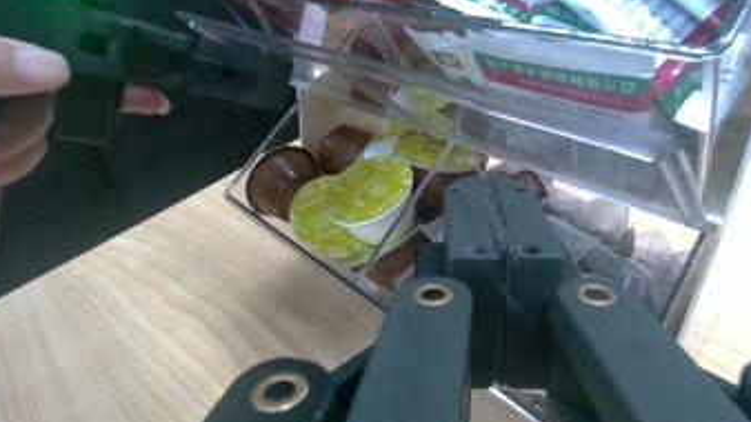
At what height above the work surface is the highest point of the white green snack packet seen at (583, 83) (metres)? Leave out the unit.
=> 0.194
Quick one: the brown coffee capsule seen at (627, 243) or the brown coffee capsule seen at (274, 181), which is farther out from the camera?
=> brown coffee capsule seen at (274, 181)
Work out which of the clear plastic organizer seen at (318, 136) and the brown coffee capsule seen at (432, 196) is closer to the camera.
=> brown coffee capsule
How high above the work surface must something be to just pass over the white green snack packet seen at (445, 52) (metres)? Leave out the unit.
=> 0.192
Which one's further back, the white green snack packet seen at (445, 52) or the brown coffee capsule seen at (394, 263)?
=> brown coffee capsule
